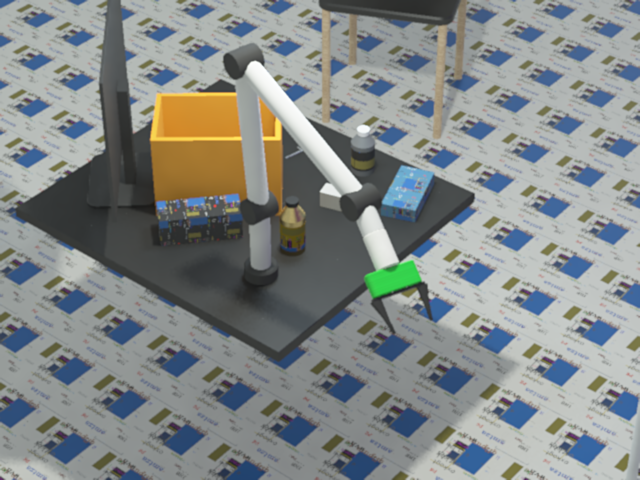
Operator: how far is the box seen at 407,193 from the bottle seen at 292,228 in real life
Give it in meters. Answer in JSON.
Robot: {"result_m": 0.34}
Operator: Range to the bottle seen at 292,228 (meters)? Answer in JSON.
Robot: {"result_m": 3.63}
Operator: Need depth of the surface at 287,436 from the camera. Give it in meters. Answer in JSON.
Robot: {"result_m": 4.17}
Operator: How far does the surface at 250,95 lie from the point of view of this shot (meters)? Answer in JSON.
Robot: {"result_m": 3.33}
Operator: What depth would a depth sensor at the camera report for the box seen at 407,193 (meters)? Answer in JSON.
Robot: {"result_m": 3.81}
Operator: Can you tell me whether the surface at 392,143 or the surface at 259,235 is closer to the camera? Answer in JSON.
Robot: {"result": "surface at 259,235"}
